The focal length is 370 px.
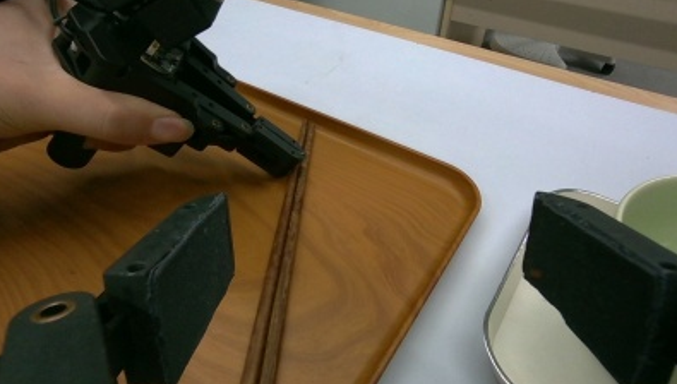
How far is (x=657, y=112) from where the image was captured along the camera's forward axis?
342 mm

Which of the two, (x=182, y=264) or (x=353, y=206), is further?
(x=353, y=206)

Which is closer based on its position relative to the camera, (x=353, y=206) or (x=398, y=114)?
(x=353, y=206)

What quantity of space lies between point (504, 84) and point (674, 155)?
154 millimetres

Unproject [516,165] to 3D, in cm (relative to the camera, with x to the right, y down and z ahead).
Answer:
(13.6, -2.0, 27.9)

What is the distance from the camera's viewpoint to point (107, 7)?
0.169m

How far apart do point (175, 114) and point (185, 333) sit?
0.150 m

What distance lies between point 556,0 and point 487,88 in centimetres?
109.6

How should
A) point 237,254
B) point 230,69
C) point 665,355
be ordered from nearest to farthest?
point 665,355 < point 237,254 < point 230,69

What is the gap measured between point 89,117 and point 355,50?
321 mm

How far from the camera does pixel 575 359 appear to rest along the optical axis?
0.169 metres

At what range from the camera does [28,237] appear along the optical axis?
0.713 ft

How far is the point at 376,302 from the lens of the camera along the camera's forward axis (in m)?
0.189

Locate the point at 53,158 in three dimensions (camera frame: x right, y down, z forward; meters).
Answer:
(-0.172, -0.020, 0.226)

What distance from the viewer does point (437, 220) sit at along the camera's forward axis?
0.232 metres

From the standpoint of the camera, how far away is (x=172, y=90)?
0.192 m

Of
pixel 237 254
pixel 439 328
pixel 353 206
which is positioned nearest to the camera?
pixel 439 328

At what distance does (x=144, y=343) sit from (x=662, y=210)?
21.1 centimetres

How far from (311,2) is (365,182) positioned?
1666mm

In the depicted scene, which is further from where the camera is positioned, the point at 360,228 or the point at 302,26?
the point at 302,26

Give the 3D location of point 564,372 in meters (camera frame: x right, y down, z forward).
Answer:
(0.102, 0.082, 0.165)

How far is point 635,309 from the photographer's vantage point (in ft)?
0.214

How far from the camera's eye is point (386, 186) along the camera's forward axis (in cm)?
25.5
